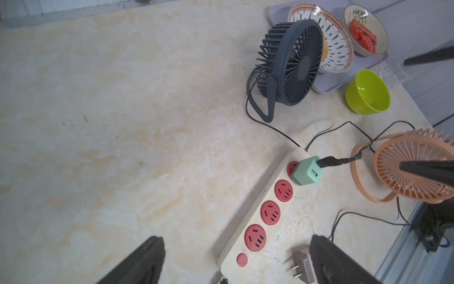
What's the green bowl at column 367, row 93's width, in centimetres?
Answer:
11.1 cm
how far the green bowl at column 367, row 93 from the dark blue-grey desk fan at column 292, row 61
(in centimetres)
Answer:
31.2 cm
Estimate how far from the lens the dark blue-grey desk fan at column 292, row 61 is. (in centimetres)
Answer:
26.0 cm
